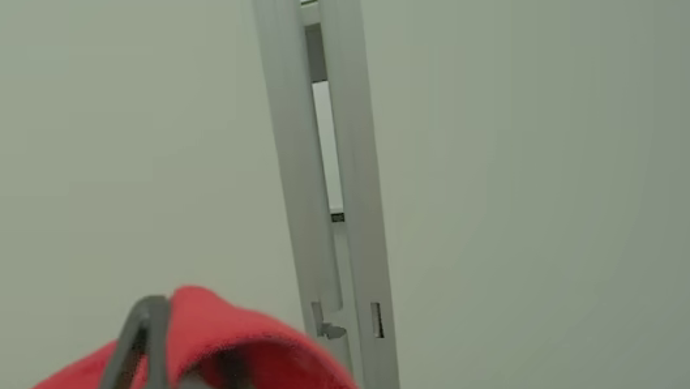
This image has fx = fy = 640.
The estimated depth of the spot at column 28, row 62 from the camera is 59.2 centimetres.
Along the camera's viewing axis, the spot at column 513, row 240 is 56.8 centimetres out.
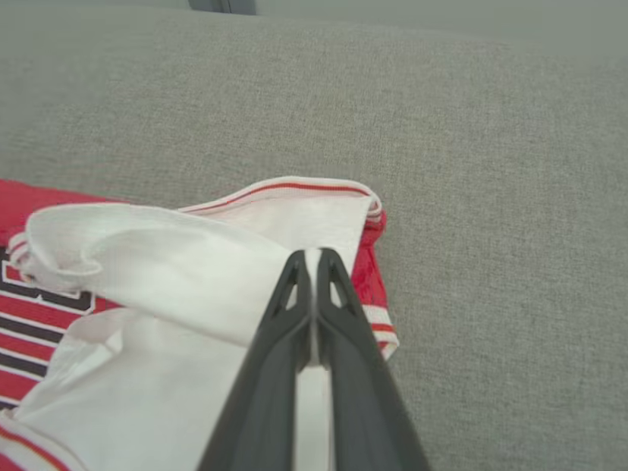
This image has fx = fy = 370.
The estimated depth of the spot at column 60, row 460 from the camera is 14.7 centimetres.
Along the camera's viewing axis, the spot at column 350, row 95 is 25.1 centimetres out.
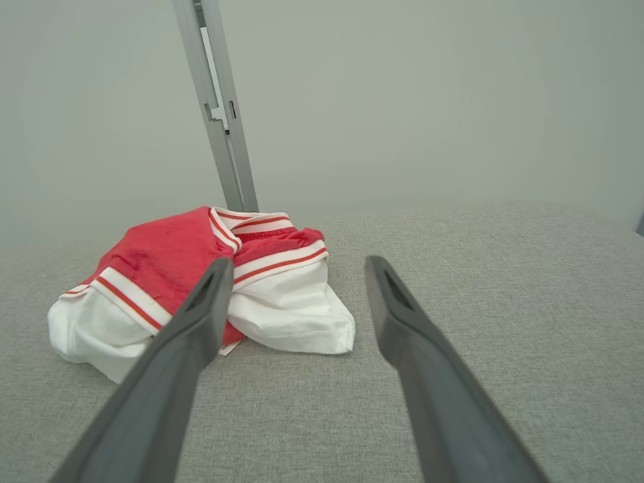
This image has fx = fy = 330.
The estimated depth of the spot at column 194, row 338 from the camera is 7.7 centimetres.
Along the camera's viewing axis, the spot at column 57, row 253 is 44.4 centimetres out.
